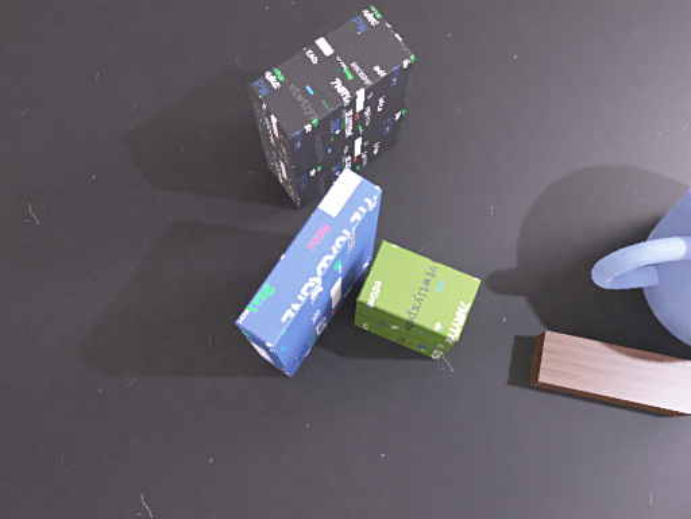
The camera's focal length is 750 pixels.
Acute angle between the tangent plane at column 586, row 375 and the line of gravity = 90°
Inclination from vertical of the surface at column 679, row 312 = 5°
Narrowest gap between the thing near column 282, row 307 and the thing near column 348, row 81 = 2.8 cm
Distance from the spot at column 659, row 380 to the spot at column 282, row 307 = 20.2 cm
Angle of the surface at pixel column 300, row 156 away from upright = 0°
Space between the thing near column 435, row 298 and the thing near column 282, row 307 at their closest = 0.7 cm
